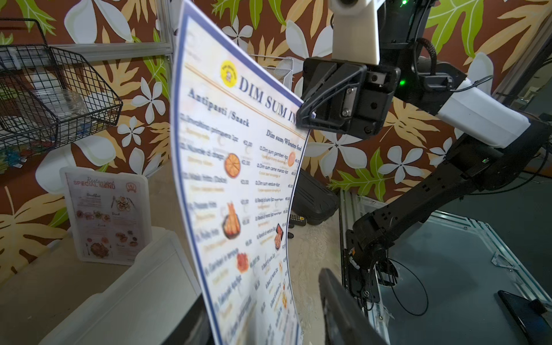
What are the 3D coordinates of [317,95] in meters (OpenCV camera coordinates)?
(0.039, -0.064, 0.175)

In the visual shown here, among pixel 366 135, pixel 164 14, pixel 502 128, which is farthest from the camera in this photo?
pixel 164 14

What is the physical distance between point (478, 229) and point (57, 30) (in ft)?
4.529

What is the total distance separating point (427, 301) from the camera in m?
0.500

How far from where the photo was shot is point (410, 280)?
0.540 meters

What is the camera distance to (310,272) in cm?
52.1

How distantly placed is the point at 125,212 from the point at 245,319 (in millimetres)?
454

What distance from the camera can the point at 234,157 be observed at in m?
0.094

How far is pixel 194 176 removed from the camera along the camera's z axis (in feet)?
0.227

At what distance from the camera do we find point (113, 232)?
1.429 feet

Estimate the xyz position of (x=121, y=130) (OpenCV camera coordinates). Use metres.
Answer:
(-0.481, -0.117, 0.605)

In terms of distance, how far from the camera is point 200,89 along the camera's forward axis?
71 mm

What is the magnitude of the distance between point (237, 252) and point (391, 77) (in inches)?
8.00

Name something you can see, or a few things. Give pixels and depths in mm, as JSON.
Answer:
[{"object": "white narrow rack", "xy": [134, 283], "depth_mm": 265}]

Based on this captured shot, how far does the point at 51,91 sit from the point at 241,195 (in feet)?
1.830

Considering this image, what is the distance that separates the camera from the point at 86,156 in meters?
0.527

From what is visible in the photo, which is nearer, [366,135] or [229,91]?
[229,91]

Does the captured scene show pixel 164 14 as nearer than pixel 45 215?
No
